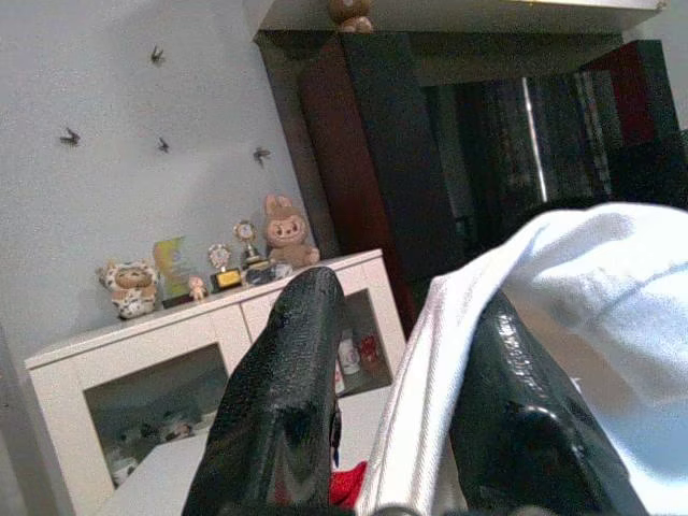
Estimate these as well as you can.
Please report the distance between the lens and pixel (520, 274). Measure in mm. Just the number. 87
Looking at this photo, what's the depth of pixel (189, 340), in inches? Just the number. 33.8
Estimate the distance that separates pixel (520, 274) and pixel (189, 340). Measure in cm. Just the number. 86.6
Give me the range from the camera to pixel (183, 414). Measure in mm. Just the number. 861
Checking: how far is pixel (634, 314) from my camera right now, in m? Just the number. 0.084
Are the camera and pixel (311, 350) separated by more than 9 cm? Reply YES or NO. NO
